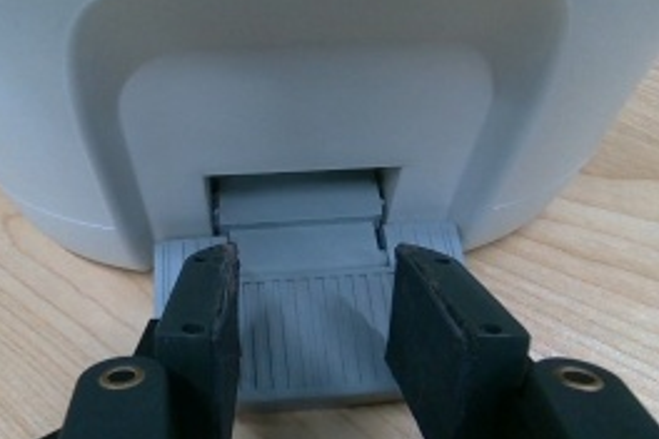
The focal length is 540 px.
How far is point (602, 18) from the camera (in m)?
0.080
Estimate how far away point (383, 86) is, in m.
0.091
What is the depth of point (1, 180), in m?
0.113
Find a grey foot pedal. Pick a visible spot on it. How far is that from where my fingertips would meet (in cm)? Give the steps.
Where the fingertips would meet: pixel (314, 305), depth ≈ 11.2 cm
Grey foot pedal: pixel (313, 265), depth ≈ 10.4 cm
Ahead = object depth − fingertip depth = 10.4 − 11.2 = -0.8 cm
Right of the fingertips ≈ -0.1 cm
Down from the fingertips ≈ -0.8 cm
Total distance = √(ahead² + right² + down²) = √((-0.8)² + (-0.1)² + (-0.8)²) = 1.1 cm
